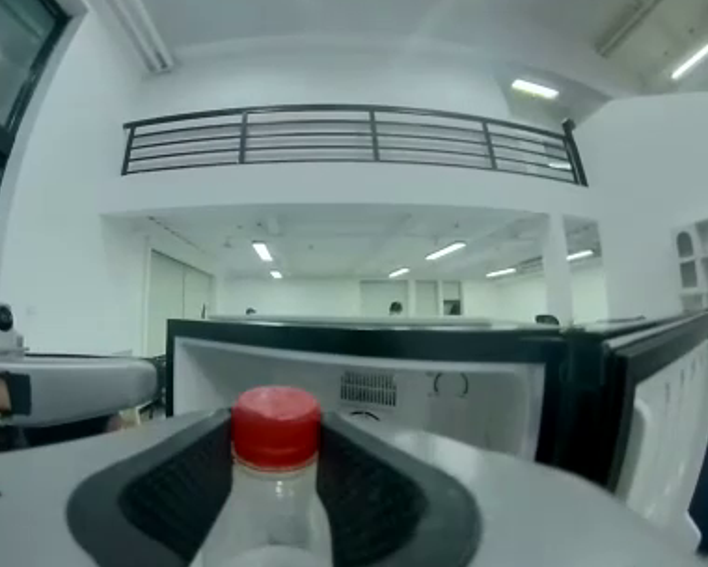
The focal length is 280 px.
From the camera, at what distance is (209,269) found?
6.10 meters

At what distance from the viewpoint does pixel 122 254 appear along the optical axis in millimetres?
2781

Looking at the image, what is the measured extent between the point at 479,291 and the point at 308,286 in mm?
4727

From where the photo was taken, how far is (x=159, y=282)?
3964 millimetres

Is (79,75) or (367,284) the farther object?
(367,284)

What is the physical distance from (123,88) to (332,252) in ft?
14.51

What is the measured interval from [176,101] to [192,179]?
1.48 m

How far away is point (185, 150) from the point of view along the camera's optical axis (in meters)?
2.71

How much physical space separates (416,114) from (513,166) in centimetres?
148.2

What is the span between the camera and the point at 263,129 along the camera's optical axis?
115.89 inches

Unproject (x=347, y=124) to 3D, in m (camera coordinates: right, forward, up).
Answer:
(-0.009, 3.133, 1.920)

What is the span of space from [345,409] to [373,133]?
3.38 metres

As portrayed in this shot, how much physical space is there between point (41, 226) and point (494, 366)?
3128 millimetres

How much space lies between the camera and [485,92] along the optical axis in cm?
371.9

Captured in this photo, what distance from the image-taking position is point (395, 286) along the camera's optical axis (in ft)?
25.91

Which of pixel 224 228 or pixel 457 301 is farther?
pixel 457 301

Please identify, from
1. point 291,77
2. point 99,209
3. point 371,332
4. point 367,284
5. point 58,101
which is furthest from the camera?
point 367,284

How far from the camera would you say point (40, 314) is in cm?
148.1

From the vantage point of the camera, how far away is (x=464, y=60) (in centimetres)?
374.0

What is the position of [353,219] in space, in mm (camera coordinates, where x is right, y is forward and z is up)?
(4, 3703, 852)

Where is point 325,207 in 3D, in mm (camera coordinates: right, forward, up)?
(-283, 2856, 789)

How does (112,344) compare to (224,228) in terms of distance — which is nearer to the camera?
(112,344)

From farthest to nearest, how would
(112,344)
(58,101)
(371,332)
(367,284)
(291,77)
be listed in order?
(367,284), (291,77), (112,344), (58,101), (371,332)
